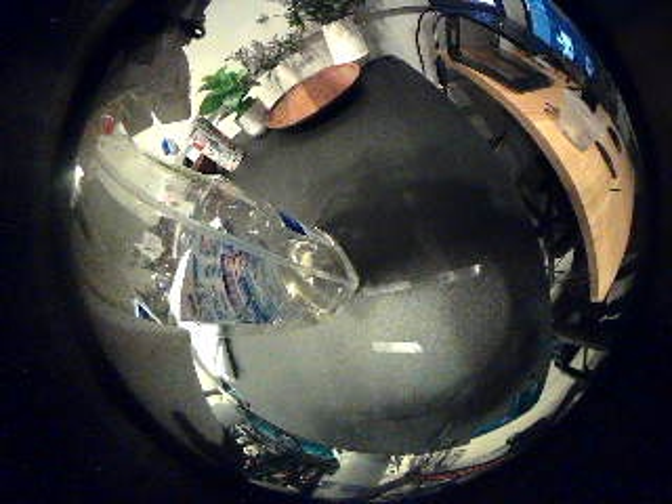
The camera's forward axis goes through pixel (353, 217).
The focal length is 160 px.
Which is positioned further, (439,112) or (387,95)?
(387,95)

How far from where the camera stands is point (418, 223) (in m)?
0.162

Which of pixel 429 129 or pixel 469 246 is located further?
pixel 429 129

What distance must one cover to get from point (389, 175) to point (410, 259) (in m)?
0.106

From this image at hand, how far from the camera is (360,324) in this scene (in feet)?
0.472

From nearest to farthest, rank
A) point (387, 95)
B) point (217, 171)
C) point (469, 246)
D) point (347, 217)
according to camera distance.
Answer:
point (469, 246) → point (347, 217) → point (387, 95) → point (217, 171)

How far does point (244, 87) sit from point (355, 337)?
50.9 cm

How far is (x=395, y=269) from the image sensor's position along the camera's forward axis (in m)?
0.153

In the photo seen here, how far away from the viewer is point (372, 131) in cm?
23.5

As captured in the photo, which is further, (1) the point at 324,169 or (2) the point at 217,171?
(2) the point at 217,171

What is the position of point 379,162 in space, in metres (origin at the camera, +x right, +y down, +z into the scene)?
(0.030, -0.068, 0.208)

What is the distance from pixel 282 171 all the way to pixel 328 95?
18.3cm

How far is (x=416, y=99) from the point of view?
0.765 feet

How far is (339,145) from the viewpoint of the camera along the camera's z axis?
0.248 m

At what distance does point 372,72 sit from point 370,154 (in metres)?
0.309

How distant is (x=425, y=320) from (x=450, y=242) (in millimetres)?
81

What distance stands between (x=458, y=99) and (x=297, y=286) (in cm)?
86.2

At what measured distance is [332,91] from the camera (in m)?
0.279

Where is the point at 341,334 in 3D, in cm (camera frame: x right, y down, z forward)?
(-1.7, 13.4, 14.5)

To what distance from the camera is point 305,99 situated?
30.5 cm

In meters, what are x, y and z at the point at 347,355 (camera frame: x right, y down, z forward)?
(-0.010, 0.156, 0.133)

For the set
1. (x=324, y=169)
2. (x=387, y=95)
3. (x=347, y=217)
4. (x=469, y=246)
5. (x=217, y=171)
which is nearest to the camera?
(x=469, y=246)

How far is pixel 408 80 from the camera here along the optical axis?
0.265 m
